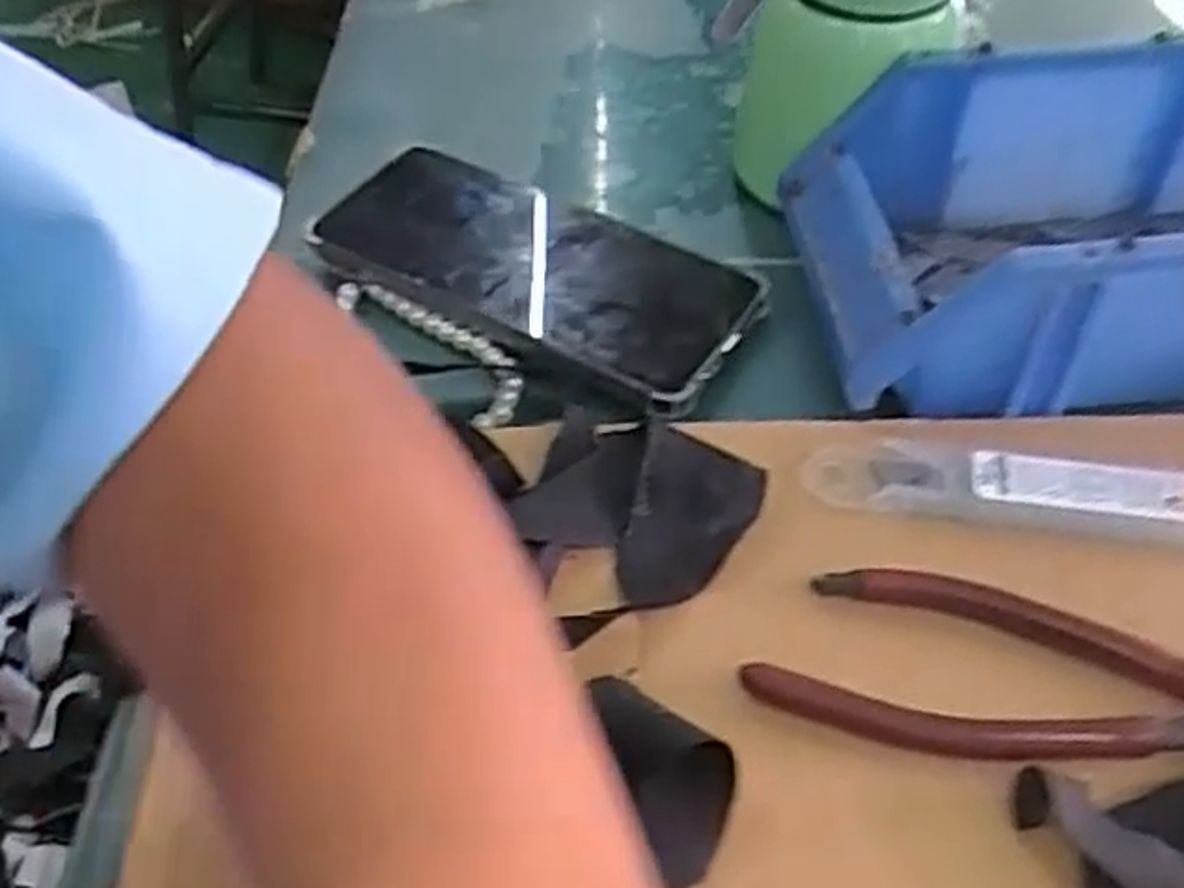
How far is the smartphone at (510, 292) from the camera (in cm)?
43.5
